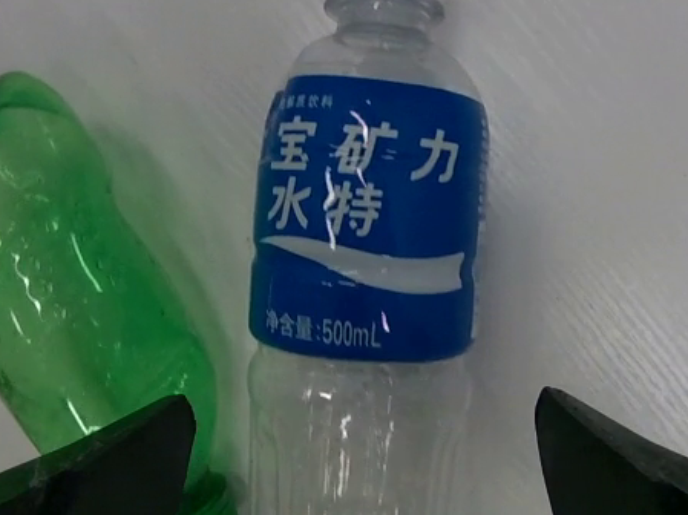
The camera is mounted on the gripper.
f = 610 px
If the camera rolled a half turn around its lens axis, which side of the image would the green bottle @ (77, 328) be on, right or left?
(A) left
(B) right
(B)
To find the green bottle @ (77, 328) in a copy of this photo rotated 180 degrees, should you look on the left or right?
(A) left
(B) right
(B)
